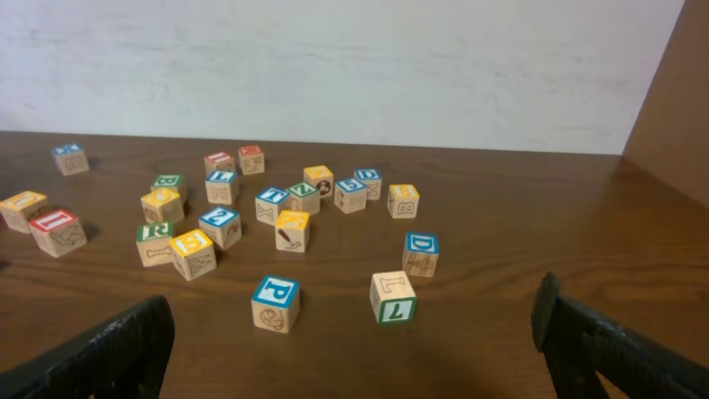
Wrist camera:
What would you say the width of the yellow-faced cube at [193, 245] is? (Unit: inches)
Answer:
About 1.5 in
